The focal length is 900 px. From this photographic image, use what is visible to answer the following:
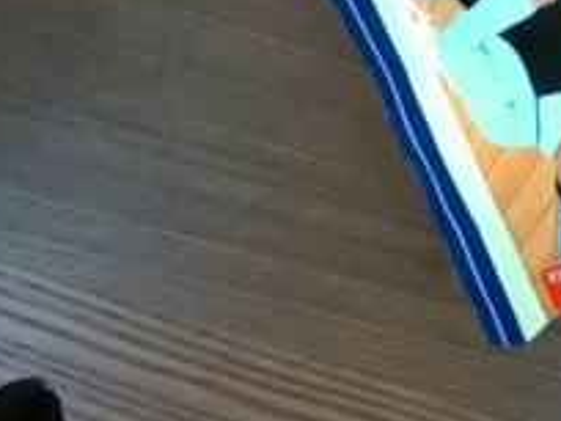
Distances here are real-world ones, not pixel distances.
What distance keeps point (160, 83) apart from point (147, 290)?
6.5 cm

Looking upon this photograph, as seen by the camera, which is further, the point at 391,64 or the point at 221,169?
the point at 221,169

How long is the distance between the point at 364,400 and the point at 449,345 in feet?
0.11

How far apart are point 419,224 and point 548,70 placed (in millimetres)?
77

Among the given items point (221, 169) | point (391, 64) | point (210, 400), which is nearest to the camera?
point (391, 64)

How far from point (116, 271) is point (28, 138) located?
0.05 meters

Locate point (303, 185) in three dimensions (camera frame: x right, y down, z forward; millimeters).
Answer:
(8, -8, 283)

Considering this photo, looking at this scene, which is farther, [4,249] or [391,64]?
[4,249]

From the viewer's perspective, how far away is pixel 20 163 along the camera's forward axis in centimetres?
28.9

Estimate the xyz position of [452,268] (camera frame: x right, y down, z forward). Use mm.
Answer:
(55, 19, 287)

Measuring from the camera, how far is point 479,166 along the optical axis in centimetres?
23.8

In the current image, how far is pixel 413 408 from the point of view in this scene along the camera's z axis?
12.00 inches

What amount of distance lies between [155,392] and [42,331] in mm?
39

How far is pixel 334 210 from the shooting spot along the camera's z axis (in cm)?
28.5

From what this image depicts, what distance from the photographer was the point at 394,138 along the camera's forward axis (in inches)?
10.83

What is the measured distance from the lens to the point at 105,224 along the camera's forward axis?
0.29m

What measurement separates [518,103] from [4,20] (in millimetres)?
148

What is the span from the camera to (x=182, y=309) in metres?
0.30

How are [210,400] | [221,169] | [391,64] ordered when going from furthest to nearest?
[210,400], [221,169], [391,64]

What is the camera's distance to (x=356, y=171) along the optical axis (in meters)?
0.28

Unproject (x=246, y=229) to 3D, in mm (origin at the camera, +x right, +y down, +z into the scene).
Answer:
(-9, 6, 289)

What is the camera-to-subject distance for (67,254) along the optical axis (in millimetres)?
297
